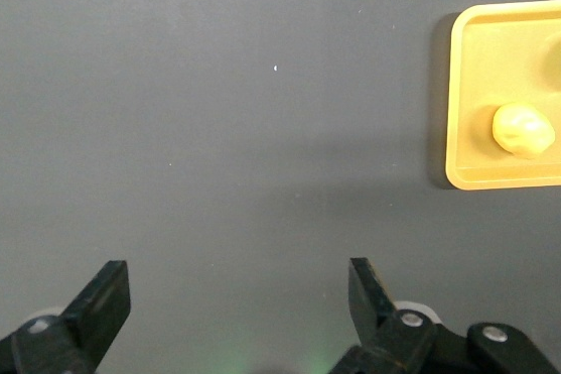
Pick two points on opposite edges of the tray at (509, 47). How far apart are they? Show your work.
True size ≈ 26.2 cm
Opposite edges: (515, 3), (515, 187)
Apparent size = 187 - 3 = 184 px
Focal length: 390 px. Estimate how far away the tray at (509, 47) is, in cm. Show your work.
Depth = focal length · true size / apparent size = 390 · 26.2 / 184 = 55.5 cm
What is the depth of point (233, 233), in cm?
63.0
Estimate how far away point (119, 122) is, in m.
0.59
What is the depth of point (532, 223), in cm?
61.6
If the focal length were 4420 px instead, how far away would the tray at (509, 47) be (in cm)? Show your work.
Depth = focal length · true size / apparent size = 4420 · 26.2 / 184 = 629.4 cm
